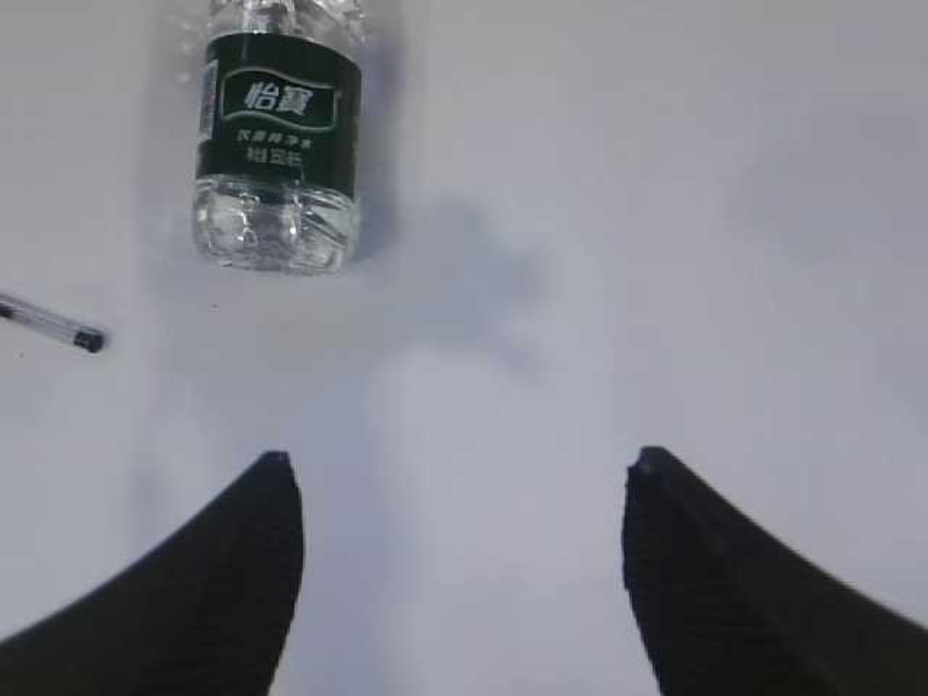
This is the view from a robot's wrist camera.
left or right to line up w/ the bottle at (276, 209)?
left

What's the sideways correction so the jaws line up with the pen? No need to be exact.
left by 7 in

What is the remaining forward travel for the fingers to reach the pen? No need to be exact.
about 8 in

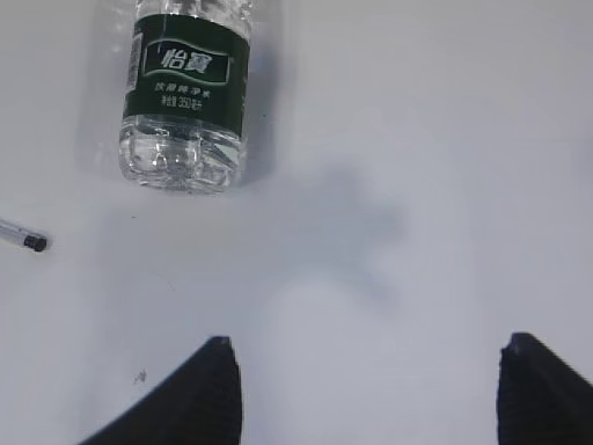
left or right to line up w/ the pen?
left

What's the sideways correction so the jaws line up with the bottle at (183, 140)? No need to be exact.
left by 4 in

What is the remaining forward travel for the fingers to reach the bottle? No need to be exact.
about 7 in

